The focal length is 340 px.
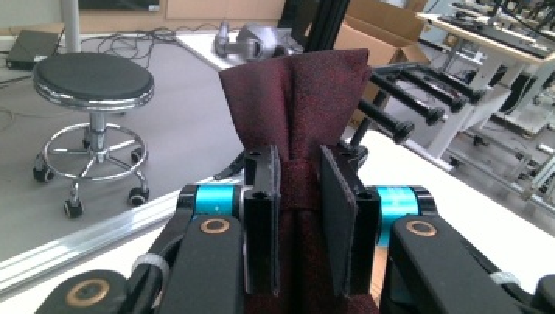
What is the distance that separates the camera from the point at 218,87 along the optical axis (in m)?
2.025

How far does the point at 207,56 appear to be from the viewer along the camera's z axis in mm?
2296

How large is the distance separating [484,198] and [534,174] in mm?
1761

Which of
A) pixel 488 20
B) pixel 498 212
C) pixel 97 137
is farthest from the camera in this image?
pixel 488 20

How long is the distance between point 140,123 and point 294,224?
1.578 m

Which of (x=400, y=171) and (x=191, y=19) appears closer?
(x=400, y=171)

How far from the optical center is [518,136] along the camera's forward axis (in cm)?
268.7

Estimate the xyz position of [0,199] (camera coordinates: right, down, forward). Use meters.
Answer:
(-0.864, 0.134, 1.015)

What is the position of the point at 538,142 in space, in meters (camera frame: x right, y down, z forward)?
(2.014, -0.114, 2.656)

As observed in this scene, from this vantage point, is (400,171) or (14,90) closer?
(400,171)

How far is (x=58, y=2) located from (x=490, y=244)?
1.754m

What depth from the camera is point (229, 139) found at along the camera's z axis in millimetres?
1622

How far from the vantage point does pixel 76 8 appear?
1.453 m

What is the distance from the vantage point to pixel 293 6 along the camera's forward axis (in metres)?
3.360

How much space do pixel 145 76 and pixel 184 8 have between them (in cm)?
181.3

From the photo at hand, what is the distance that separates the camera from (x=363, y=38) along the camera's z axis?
1759 millimetres

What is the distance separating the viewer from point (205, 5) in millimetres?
2690

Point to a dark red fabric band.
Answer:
(297, 104)
